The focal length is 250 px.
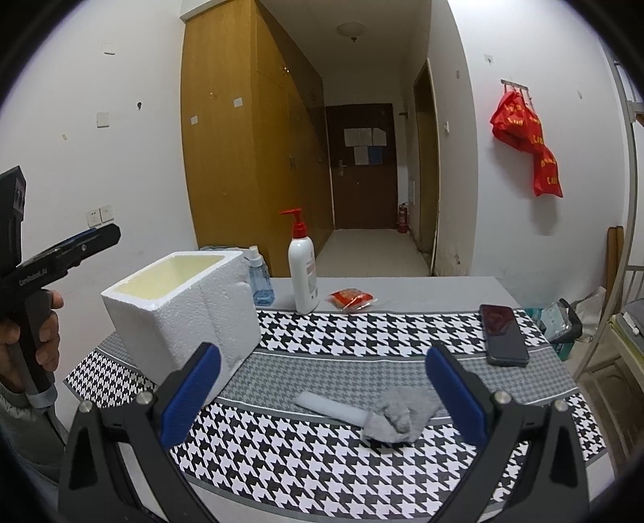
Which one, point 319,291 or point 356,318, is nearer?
point 356,318

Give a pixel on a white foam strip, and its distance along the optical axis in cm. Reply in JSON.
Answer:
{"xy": [330, 406], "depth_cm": 26.6}

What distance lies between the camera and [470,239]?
1250 millimetres

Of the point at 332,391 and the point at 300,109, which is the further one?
the point at 300,109

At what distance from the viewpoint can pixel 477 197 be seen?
43.00 inches

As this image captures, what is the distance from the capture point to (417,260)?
2.613 meters

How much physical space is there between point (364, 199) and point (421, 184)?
135.4 centimetres

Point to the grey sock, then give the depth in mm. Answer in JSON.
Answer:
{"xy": [397, 414], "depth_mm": 220}

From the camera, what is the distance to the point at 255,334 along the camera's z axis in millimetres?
390

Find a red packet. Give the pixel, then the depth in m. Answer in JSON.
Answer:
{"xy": [352, 300], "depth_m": 0.464}

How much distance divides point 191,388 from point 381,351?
0.326m

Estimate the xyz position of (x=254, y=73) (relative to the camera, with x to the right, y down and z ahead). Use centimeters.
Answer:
(-43.5, -127.6, 114.4)

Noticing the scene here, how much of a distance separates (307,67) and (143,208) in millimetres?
2544

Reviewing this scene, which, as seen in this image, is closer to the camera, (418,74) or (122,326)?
(122,326)

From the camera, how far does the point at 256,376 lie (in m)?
0.331

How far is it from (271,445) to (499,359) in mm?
334

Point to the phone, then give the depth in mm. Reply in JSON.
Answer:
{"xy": [502, 334], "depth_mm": 328}

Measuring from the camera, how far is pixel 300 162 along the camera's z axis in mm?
2219

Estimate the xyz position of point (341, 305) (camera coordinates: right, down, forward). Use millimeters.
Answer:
(36, 63, 476)

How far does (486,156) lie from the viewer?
0.980 m

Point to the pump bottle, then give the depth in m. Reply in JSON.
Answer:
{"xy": [304, 274], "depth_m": 0.446}

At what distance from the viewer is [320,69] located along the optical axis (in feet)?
8.744

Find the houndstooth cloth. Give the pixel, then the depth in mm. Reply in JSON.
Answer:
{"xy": [362, 334], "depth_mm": 407}
